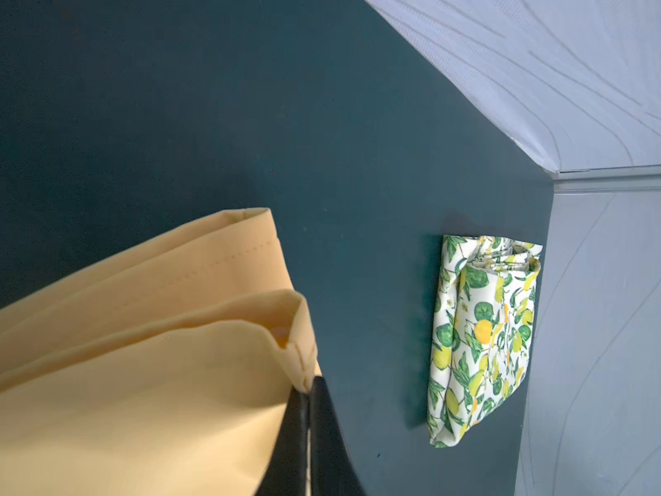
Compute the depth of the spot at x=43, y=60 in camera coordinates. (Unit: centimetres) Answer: About 8.5cm.
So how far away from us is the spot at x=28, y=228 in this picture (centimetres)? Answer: About 8.7cm.
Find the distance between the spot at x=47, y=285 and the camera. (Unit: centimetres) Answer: About 9.2cm.
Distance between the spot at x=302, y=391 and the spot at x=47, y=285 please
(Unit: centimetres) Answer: About 9.8cm.
